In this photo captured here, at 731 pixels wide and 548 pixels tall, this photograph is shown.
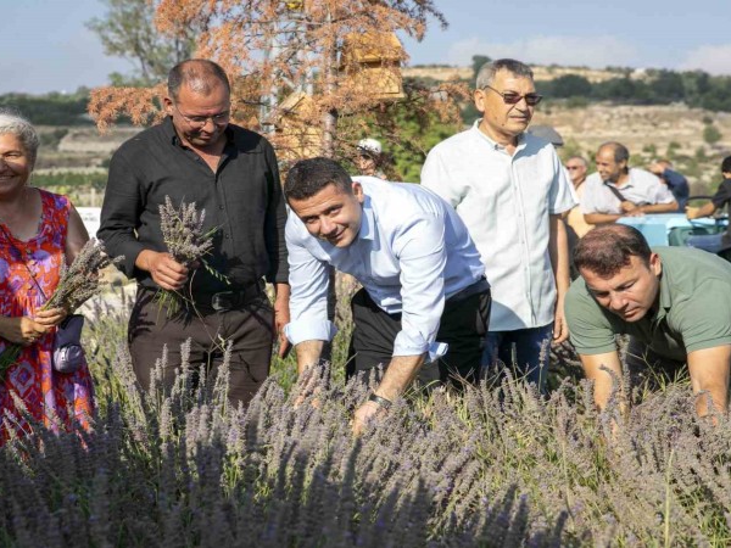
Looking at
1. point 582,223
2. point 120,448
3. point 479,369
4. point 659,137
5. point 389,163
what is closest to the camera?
point 120,448

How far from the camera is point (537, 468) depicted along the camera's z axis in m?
3.40

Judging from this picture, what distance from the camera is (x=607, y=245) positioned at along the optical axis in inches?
145

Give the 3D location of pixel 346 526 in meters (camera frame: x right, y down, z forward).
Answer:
(-0.04, 0.51, 2.17)

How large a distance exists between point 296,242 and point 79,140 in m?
54.8

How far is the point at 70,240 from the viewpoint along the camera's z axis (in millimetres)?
4027

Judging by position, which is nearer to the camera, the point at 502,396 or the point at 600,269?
the point at 600,269

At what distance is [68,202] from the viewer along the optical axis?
13.3 ft

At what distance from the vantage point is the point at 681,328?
384 centimetres

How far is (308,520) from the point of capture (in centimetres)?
240

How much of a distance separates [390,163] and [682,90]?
71382mm

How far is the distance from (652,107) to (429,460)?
65095 millimetres

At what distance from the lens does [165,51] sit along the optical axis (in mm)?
25315

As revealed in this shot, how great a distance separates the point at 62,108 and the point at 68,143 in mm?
13721

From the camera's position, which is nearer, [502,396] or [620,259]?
[620,259]

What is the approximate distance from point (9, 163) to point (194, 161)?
2.33 ft

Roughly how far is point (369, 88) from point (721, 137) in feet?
173

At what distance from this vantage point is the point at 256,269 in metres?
4.29

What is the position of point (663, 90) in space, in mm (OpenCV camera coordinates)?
(20342, -12521, 73108)

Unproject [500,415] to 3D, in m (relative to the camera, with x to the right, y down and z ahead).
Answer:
(0.47, 0.50, 3.77)

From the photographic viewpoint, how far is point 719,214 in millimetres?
10006

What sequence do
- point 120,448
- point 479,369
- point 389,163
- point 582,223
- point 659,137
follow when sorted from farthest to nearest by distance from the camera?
point 659,137 > point 582,223 > point 389,163 > point 479,369 > point 120,448

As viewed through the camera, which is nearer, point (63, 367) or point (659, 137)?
point (63, 367)
